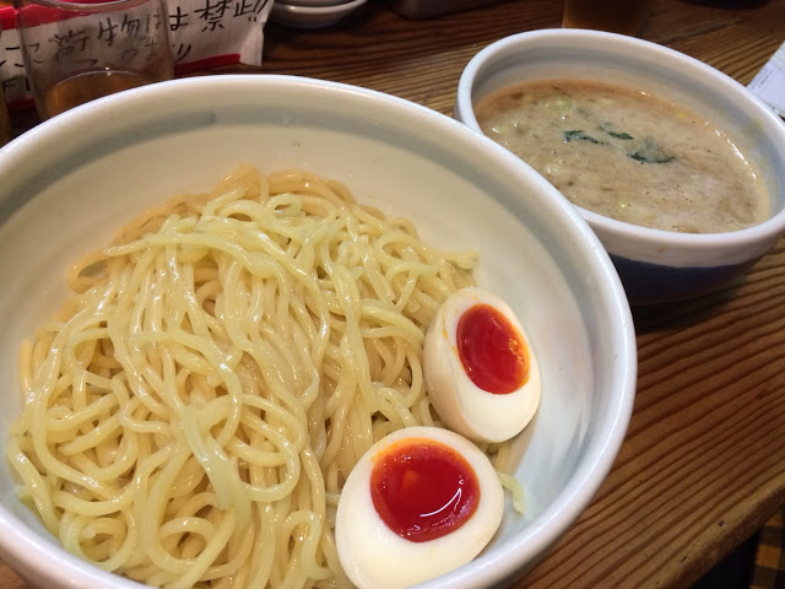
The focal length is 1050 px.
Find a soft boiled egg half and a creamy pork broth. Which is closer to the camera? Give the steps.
Soft boiled egg half: at (481, 367), depth ≈ 33.9 cm
Creamy pork broth: at (627, 156), depth ≈ 44.3 cm
Depths: 33.9 < 44.3
Answer: soft boiled egg half
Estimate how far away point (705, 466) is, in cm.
38.3
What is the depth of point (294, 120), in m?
0.366
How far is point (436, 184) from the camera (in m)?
0.370
